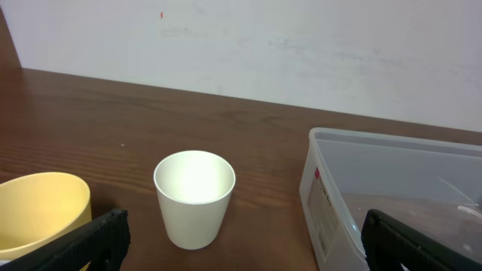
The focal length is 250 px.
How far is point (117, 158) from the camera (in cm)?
36.2
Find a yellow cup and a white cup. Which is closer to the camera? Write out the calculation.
Yellow cup: pixel (44, 198), depth ~ 21.8 cm
White cup: pixel (194, 177), depth ~ 27.4 cm
Compare the depths: 21.8 < 27.4
Closer to the camera: yellow cup
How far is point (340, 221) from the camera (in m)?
0.20
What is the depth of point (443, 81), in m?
0.55
